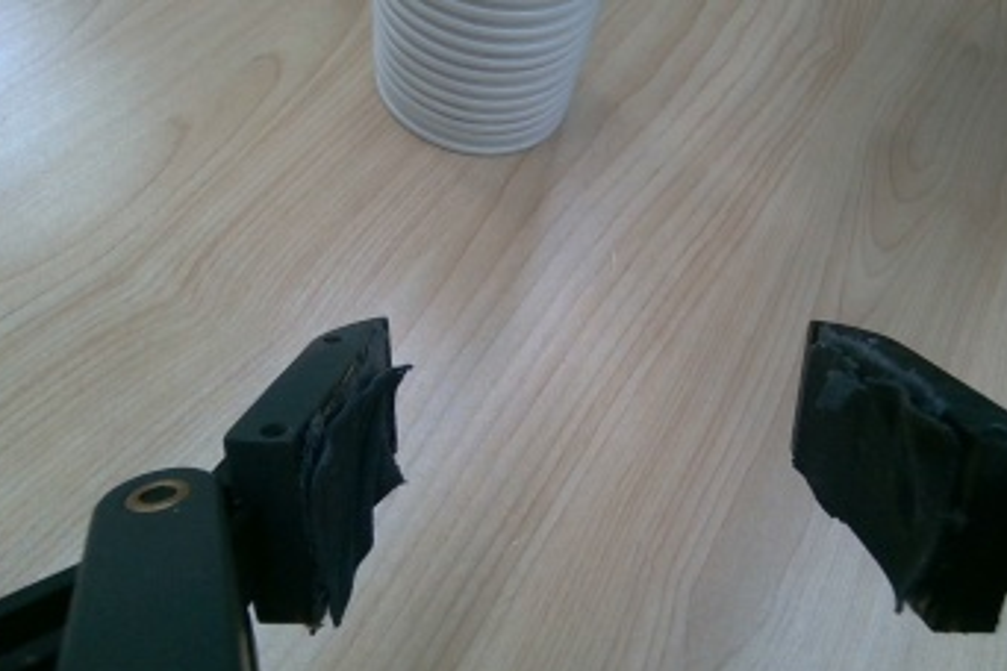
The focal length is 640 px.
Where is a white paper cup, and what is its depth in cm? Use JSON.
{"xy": [478, 60], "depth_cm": 19.0}
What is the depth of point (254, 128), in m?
0.21
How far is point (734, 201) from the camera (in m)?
0.24
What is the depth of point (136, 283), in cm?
18.3
